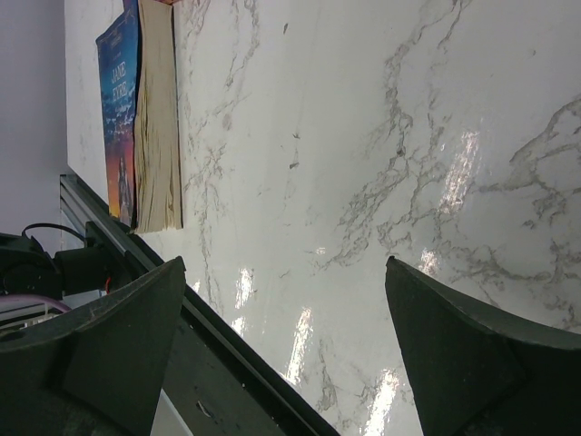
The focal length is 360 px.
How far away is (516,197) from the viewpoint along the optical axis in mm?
144

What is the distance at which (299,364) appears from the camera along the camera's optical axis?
25.0 cm

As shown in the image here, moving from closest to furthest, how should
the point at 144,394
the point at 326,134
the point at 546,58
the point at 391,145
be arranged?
the point at 144,394 < the point at 546,58 < the point at 391,145 < the point at 326,134

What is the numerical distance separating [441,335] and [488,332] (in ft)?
0.075

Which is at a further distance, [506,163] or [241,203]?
[241,203]

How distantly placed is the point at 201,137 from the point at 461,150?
223mm

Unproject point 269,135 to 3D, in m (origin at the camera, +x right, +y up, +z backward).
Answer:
(-0.014, 0.058, -0.248)

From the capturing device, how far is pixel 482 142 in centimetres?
15.1

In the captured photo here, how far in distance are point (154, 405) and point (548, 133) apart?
6.79 inches

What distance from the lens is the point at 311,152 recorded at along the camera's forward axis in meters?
0.221

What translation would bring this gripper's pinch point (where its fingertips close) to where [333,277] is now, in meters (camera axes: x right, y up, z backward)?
(0.029, -0.015, -0.070)

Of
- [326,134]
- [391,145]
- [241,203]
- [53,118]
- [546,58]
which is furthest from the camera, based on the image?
[53,118]

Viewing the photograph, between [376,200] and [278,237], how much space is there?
0.085 meters

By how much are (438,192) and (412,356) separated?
82 mm

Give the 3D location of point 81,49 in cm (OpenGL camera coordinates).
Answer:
(-31.8, 25.9, -53.8)

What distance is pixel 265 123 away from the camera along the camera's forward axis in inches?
9.85

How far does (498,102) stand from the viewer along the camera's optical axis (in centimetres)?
14.5

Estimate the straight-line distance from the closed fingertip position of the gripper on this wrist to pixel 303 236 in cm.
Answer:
8.6

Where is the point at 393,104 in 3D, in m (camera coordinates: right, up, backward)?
(0.053, 0.058, -0.179)

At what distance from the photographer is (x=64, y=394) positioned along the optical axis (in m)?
0.070

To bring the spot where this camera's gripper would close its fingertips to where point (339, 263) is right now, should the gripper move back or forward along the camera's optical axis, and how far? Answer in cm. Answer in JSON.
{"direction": "forward", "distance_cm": 6.5}

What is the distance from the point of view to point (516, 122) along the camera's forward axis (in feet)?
0.463

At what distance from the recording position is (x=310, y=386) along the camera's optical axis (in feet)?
0.797

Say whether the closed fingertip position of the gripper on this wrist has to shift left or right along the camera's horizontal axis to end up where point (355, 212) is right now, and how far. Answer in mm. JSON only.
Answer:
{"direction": "right", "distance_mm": 40}

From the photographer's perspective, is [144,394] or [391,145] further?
[391,145]

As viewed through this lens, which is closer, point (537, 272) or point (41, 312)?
point (537, 272)

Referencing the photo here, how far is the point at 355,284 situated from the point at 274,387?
12.6 cm
